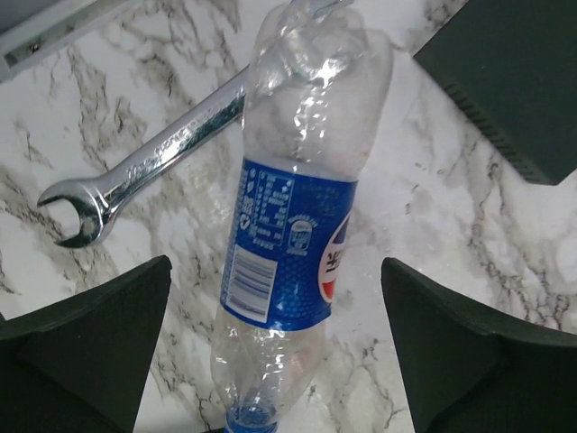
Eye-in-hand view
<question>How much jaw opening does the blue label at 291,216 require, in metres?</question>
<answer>0.05 m.</answer>
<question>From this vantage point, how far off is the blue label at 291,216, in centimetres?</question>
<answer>15 cm.</answer>
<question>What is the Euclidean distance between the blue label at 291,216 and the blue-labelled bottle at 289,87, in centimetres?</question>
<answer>5 cm.</answer>
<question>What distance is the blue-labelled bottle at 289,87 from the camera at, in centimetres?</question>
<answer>15 cm.</answer>
